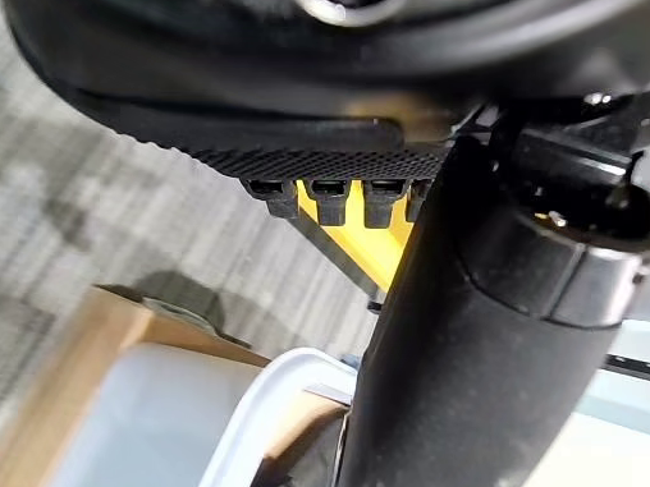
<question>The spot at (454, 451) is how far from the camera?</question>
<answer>Around 7 centimeters.</answer>
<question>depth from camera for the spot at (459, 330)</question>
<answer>The depth is 6 centimeters.</answer>
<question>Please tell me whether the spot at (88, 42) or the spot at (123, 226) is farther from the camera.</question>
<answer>My answer is the spot at (123, 226).</answer>
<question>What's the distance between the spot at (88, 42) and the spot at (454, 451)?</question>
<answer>Estimated: 9 centimeters.</answer>
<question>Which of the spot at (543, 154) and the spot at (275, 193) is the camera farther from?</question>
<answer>The farther one is the spot at (275, 193).</answer>
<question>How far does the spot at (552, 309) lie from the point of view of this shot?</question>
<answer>Around 6 centimeters.</answer>
